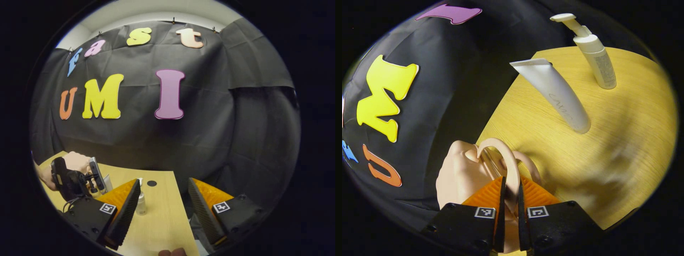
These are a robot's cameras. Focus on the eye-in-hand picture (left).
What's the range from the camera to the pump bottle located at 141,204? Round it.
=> I'd estimate 33 cm.
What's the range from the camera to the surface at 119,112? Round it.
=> I'd estimate 67 cm.
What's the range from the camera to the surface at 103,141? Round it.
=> I'd estimate 69 cm.
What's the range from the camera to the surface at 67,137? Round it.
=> I'd estimate 65 cm.
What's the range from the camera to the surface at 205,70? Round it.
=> I'd estimate 69 cm.
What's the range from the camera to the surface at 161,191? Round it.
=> I'd estimate 54 cm.
